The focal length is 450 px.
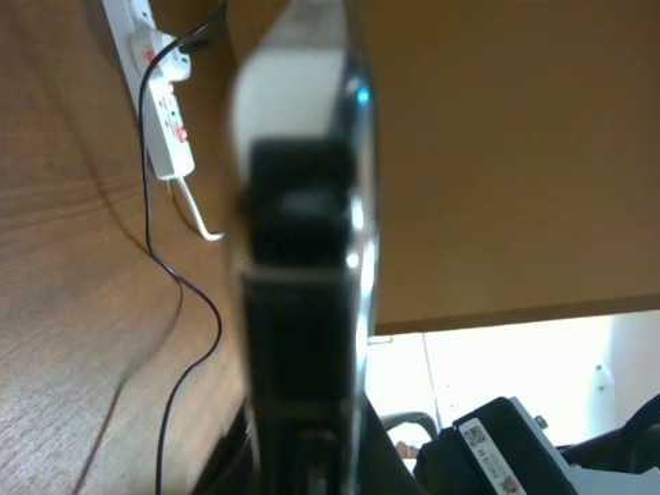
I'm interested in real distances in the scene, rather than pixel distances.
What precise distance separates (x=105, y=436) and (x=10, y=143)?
0.237m

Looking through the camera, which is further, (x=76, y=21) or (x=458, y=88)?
(x=458, y=88)

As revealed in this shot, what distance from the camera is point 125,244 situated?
0.428 meters

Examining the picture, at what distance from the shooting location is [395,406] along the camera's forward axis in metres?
2.618

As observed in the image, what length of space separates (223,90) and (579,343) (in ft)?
7.583

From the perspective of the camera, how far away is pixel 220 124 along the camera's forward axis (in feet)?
2.353

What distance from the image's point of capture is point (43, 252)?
332mm

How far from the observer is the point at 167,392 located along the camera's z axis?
1.477ft

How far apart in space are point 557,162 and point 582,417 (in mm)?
2244

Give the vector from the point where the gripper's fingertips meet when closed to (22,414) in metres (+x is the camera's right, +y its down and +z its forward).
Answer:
(-0.202, 0.076, 0.196)

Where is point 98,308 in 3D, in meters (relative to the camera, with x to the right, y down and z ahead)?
(-0.197, 0.052, 0.377)

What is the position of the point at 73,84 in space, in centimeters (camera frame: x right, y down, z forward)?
(-23.1, -14.7, 39.8)

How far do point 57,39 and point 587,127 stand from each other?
75.3cm

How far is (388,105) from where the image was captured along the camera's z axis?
782 mm

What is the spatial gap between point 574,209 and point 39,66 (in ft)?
2.562

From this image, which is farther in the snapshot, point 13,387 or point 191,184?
point 191,184

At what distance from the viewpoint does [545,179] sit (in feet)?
2.515

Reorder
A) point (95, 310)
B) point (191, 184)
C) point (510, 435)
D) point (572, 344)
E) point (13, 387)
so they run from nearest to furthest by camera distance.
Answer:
point (510, 435) → point (13, 387) → point (95, 310) → point (191, 184) → point (572, 344)

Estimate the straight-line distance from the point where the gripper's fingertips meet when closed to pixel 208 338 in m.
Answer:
0.488

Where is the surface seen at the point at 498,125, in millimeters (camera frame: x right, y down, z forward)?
(287, -208, 760)

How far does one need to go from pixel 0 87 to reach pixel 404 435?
8.337 ft

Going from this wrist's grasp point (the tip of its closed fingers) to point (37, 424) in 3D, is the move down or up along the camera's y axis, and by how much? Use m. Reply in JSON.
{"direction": "down", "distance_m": 0.087}

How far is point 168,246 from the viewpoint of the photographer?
0.501m

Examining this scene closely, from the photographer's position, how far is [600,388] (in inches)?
93.89

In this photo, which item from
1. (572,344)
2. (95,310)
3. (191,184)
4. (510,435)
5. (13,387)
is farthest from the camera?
(572,344)

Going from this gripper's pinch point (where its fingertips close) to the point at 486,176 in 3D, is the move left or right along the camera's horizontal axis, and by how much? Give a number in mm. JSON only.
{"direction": "right", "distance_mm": 275}

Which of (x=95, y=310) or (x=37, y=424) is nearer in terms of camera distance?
(x=37, y=424)
